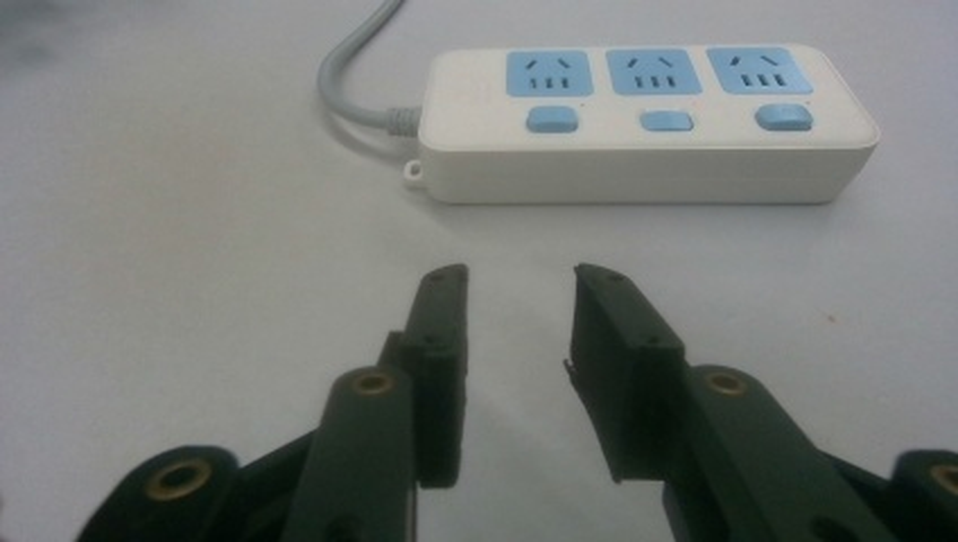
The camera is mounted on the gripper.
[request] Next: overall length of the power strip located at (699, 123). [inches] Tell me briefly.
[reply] The estimate for the length of the power strip located at (699, 123) is 6.5 inches.
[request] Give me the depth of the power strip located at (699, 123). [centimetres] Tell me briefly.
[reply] Measured from the camera, the power strip located at (699, 123) is 18.0 centimetres away.
